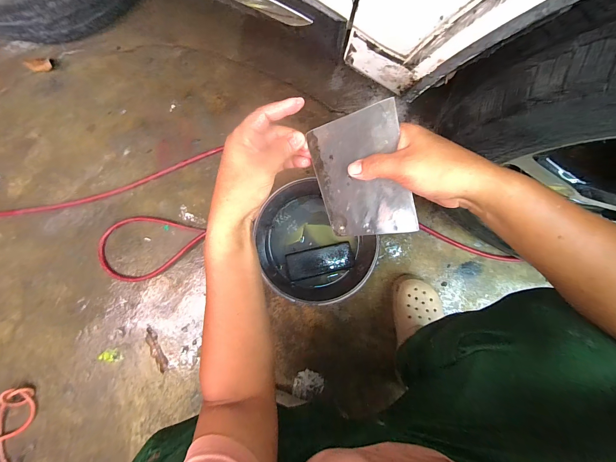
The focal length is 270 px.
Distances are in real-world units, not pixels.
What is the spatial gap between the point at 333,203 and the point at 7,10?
90.2 cm

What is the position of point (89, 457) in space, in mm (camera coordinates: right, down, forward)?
(-588, 609, 737)

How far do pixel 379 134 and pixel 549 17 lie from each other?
0.452ft

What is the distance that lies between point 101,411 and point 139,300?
0.322m

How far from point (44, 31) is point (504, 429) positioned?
3.852ft

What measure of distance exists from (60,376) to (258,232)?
69.8 centimetres

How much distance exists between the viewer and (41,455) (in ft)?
2.466

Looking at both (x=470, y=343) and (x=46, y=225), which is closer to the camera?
(x=470, y=343)

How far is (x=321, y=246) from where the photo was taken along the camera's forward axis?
0.602 m

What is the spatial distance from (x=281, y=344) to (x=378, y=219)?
1.693ft

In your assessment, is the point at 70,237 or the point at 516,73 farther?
the point at 70,237

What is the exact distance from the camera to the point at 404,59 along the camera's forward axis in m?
0.251

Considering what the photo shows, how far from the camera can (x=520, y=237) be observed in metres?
0.255

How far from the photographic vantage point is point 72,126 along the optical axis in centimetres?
73.6

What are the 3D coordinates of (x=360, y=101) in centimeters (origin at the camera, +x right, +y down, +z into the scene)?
(14.7, -36.1, 76.1)

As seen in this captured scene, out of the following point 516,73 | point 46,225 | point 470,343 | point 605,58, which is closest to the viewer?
point 605,58

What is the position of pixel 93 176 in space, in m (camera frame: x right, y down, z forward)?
(-0.578, -0.147, 0.737)

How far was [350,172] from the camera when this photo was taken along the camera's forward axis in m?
0.292

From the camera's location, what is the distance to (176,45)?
0.727 metres

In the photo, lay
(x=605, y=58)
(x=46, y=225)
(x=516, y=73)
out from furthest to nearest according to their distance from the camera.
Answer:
(x=46, y=225) > (x=516, y=73) > (x=605, y=58)

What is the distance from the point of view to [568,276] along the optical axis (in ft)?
0.793

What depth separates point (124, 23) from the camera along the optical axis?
71.9cm
